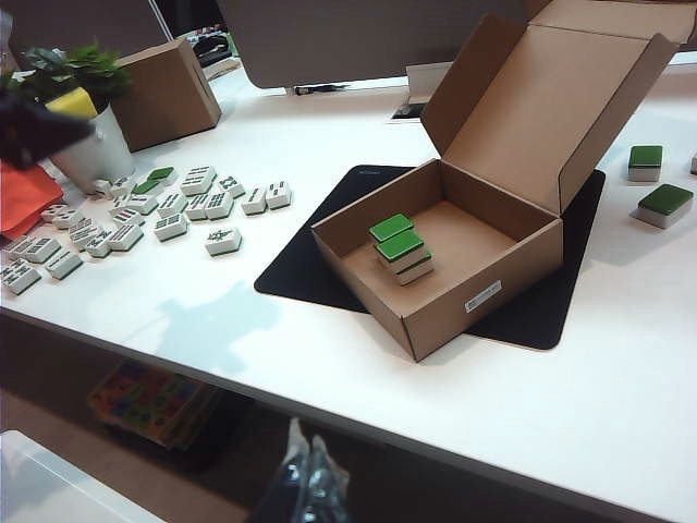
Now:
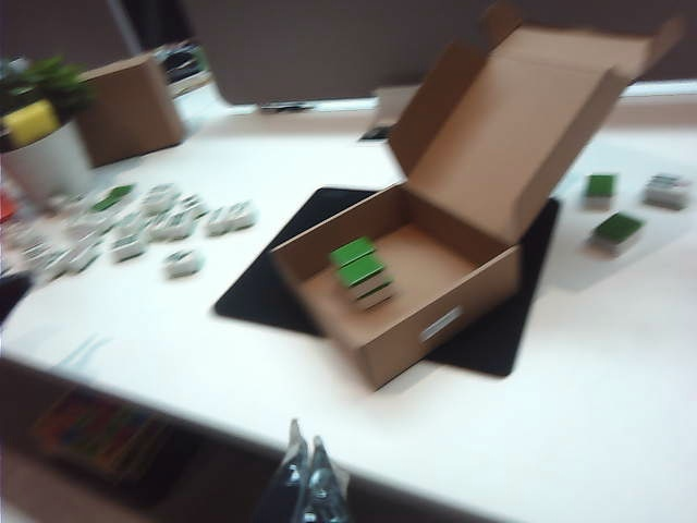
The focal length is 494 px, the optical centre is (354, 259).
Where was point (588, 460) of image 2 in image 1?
[635, 429]
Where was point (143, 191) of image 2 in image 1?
[181, 173]
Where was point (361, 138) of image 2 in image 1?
[393, 117]
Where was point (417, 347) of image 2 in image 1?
[458, 320]
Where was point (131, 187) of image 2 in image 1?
[170, 170]
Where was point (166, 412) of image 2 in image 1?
[214, 383]
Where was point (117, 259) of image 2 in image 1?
[160, 239]
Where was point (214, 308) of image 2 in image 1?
[257, 283]
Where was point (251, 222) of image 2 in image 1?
[287, 202]
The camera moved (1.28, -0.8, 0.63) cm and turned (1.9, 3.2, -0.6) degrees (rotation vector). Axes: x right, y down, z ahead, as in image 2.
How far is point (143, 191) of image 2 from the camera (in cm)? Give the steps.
Match in image 1: (181, 173)
Lens distortion: small
Corrected for the turn = (181, 173) rotated by (-1.9, -3.2, 0.6) degrees = (151, 186)
Parallax in x = 151 - 143 = 8 px, too small to triangulate
Estimated depth ≈ 93.9 cm
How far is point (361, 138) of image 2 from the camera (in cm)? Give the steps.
Match in image 1: (393, 117)
Lens distortion: small
Corrected for the turn = (393, 117) rotated by (-1.9, -3.2, 0.6) degrees = (366, 135)
Parallax in x = 366 - 361 = 5 px, too small to triangulate
Estimated depth ≈ 89.8 cm
